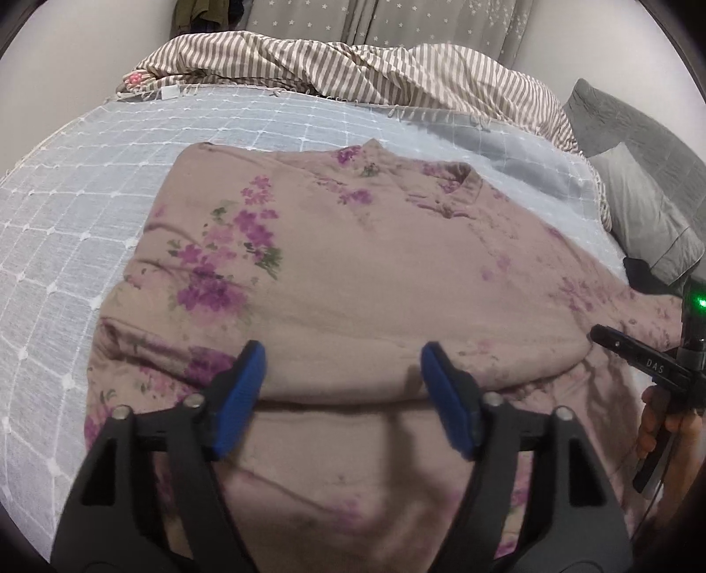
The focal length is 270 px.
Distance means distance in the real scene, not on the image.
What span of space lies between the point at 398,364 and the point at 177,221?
157 mm

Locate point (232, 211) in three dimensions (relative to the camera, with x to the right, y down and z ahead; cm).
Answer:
(-7.2, -4.4, 16.4)

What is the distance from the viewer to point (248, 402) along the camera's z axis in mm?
87

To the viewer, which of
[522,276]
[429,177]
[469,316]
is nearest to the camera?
[469,316]

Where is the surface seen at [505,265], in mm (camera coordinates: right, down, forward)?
(170, -14, 248)

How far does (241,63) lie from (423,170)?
0.590 m

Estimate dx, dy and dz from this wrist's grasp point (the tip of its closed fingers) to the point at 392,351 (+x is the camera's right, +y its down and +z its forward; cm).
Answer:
(2.6, 0.3, 0.7)

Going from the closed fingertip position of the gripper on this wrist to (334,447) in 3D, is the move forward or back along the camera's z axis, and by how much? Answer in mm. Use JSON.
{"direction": "back", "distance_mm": 22}

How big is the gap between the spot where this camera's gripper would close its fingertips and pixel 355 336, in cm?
1.2

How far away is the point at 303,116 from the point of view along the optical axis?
49.0cm

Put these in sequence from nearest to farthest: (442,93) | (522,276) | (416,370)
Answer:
(416,370) < (522,276) < (442,93)

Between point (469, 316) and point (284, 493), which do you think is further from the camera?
point (469, 316)

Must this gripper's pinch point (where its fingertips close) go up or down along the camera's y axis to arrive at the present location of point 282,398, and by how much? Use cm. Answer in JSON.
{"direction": "down", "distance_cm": 2.1}

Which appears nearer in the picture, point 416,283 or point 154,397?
point 154,397

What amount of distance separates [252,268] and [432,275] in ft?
0.426

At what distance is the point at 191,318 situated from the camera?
0.376 feet

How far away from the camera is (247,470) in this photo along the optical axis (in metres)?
0.093

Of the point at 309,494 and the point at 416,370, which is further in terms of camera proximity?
the point at 416,370

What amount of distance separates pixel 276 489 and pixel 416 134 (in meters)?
0.690

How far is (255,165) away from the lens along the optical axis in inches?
8.06

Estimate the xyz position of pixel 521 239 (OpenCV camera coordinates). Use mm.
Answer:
(232, -50, 297)

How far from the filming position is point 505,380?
144mm

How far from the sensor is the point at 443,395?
3.46 inches

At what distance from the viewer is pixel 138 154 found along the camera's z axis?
0.956ft

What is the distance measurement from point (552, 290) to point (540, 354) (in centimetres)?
13.0

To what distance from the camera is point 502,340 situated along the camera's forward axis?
0.551 ft

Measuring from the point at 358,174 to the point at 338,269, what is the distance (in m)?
0.167
